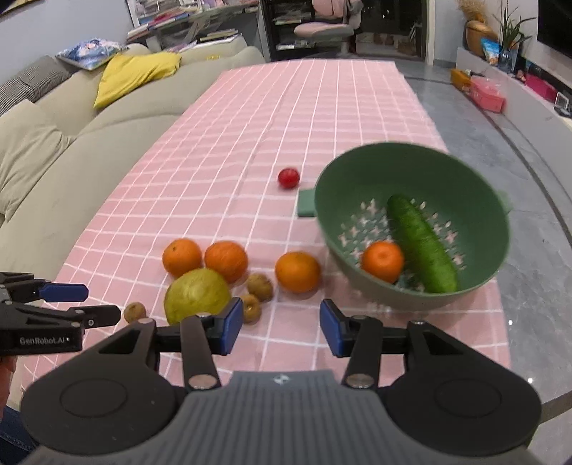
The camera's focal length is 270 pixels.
Q1. How far does the camera sit from the spot at pixel x=95, y=82?
A1. 93.4 cm

Q2. Is the camera closer to the spot at pixel x=332, y=14 than to the spot at pixel x=397, y=260? Answer yes or no.
A2. no

Q3. Camera-to-spot at pixel x=329, y=297 range?
A3. 26.1 cm

Q4. Measured from the camera, is the spot at pixel x=445, y=181 farther than the spot at pixel x=441, y=52? Answer yes or no.
A4. no

Q5. Less than 90 cm between the lens and the spot at pixel x=298, y=171? Answer yes or no.
A5. yes

Q6. Calculate the distance from the spot at pixel x=445, y=181 to the spot at pixel x=441, y=52.
A6. 288.6 cm

